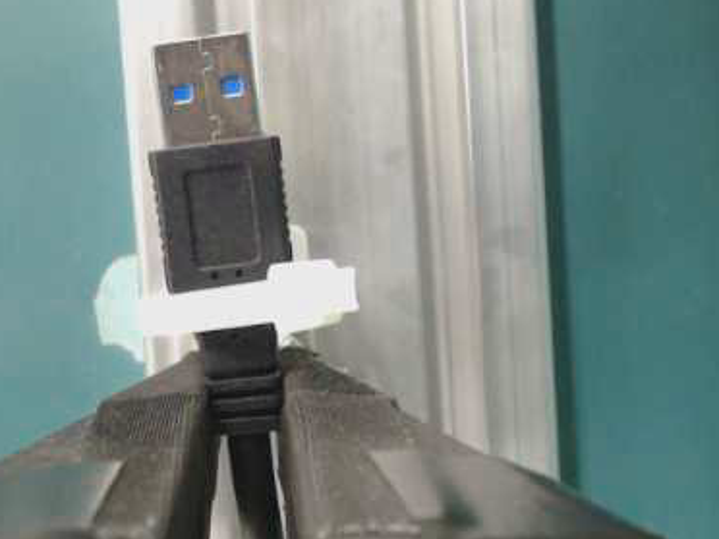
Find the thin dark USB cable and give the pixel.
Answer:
(215, 223)

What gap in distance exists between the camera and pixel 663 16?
0.211 meters

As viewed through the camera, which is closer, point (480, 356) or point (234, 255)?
point (234, 255)

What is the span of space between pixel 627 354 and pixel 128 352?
8.3cm

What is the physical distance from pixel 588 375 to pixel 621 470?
0.67 inches

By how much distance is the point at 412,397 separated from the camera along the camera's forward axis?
204 mm

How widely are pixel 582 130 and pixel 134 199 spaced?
0.243 feet

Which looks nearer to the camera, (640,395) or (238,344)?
(238,344)

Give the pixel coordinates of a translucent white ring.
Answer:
[229, 304]

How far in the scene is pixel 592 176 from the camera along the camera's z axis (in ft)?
0.692

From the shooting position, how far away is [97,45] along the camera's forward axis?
0.665 ft

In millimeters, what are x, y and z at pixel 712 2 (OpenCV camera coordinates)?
(57, -43, 212)

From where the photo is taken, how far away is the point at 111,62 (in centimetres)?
20.3

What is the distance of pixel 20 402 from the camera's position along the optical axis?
204mm

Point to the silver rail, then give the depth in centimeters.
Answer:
(422, 159), 20.4 centimeters

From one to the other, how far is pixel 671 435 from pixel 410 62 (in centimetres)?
7.6

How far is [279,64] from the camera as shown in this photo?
0.659ft

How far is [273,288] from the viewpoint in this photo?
0.149 meters

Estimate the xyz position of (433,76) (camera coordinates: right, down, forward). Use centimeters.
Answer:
(1.2, -3.1, 20.4)

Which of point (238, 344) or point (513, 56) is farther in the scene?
point (513, 56)
